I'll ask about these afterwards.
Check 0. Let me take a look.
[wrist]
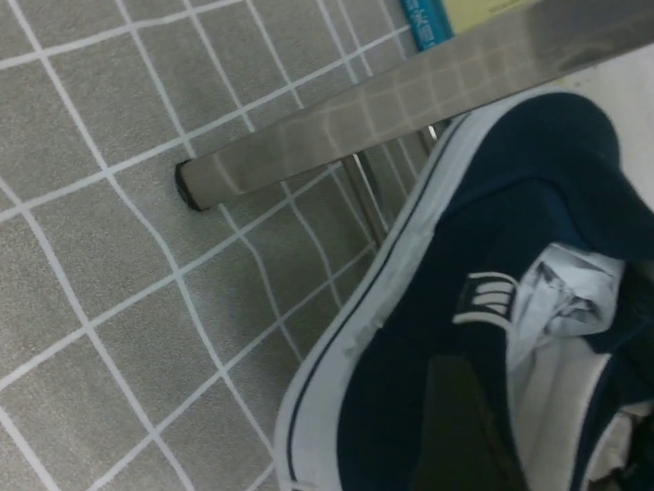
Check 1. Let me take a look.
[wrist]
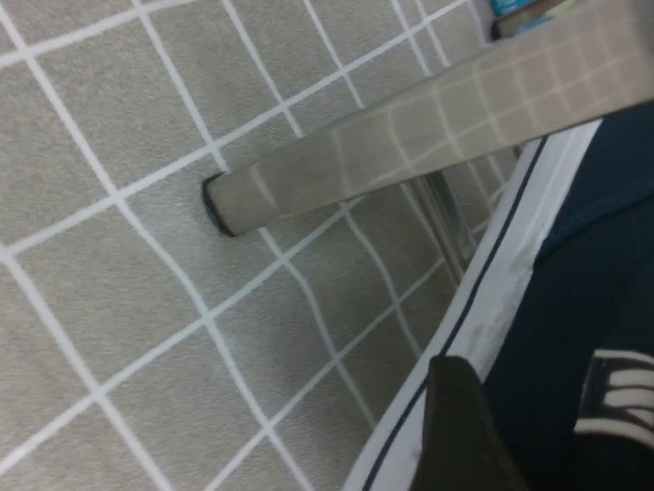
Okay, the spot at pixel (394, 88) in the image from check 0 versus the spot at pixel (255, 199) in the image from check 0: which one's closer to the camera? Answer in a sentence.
The spot at pixel (394, 88) in the image from check 0 sits closer.
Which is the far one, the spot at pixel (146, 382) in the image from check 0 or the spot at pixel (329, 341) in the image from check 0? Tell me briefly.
The spot at pixel (146, 382) in the image from check 0.
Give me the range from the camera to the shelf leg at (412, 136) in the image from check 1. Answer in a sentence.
It's about 0.139 meters away.
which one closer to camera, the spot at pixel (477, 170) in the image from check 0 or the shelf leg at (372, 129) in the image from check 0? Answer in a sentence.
I'd say the shelf leg at (372, 129) in the image from check 0.
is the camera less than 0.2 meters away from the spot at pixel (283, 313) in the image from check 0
nope
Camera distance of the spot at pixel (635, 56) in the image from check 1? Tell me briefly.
Somewhere near 0.106 meters.
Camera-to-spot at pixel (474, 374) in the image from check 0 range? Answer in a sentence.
It's 0.106 meters away.
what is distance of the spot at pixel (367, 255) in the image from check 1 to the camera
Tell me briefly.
0.257 meters.
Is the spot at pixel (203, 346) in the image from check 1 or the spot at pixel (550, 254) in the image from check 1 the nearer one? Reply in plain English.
Should be the spot at pixel (550, 254) in the image from check 1.
